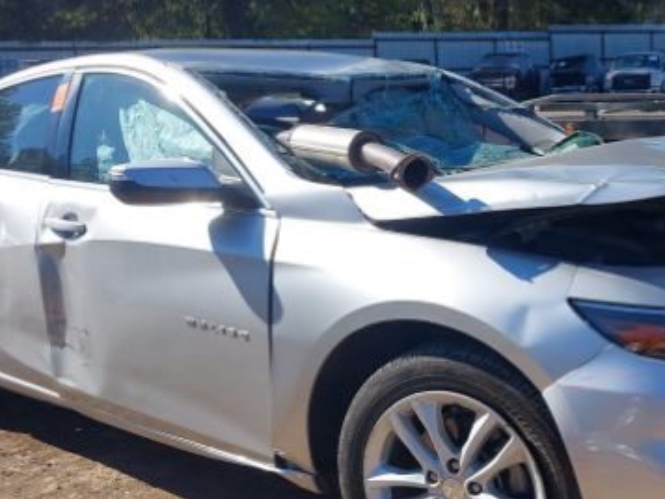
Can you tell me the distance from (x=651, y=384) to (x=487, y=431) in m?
0.48

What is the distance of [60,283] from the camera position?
4.24 m

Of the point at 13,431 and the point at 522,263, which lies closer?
the point at 522,263

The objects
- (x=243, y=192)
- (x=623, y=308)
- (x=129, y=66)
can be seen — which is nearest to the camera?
(x=623, y=308)

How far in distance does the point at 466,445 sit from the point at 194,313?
109 centimetres

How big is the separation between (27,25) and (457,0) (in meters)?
16.6

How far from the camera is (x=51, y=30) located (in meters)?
41.0

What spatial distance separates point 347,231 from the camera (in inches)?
133

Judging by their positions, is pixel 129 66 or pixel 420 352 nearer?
pixel 420 352

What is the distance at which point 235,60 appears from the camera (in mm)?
4439

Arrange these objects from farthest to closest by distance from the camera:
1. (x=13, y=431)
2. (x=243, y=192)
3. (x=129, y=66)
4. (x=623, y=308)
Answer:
(x=13, y=431)
(x=129, y=66)
(x=243, y=192)
(x=623, y=308)

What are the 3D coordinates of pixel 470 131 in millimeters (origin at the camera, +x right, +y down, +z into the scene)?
(541, -464, 4464)

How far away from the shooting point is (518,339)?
9.50 feet

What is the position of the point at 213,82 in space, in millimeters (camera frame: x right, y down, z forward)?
(-415, -583, 4077)

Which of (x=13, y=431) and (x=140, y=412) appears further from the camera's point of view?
(x=13, y=431)

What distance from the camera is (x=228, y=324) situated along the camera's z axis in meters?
3.61

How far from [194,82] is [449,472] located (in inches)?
67.0

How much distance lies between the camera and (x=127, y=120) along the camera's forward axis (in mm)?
4245

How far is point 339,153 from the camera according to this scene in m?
3.55

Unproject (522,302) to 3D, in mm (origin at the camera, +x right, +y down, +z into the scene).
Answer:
(496, 138, 2946)

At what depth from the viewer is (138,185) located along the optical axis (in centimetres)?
357

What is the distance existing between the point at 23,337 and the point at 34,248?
15.2 inches

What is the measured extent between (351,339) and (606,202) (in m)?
0.84
